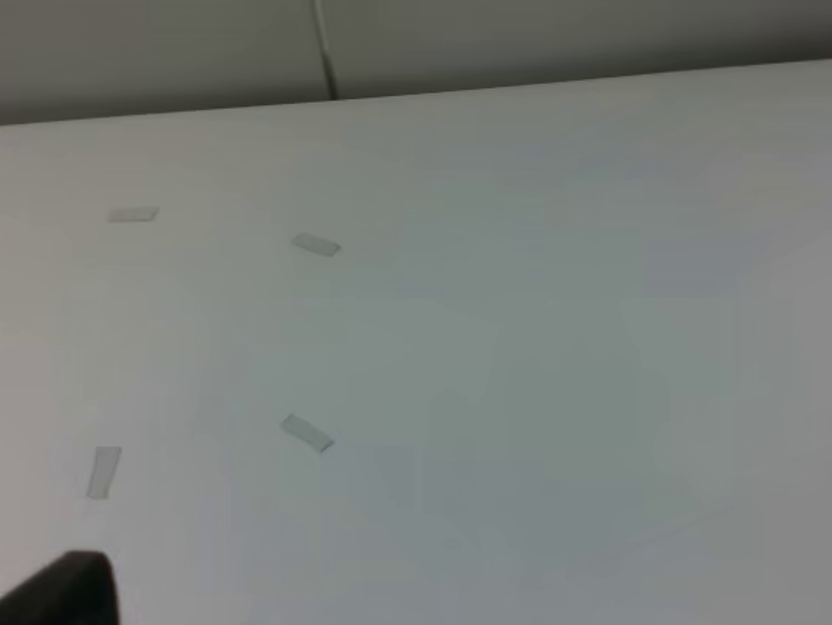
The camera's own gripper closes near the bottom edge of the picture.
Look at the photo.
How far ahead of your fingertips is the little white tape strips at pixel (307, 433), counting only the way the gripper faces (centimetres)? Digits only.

29.9

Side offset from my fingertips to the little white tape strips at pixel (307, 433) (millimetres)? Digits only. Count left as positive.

67

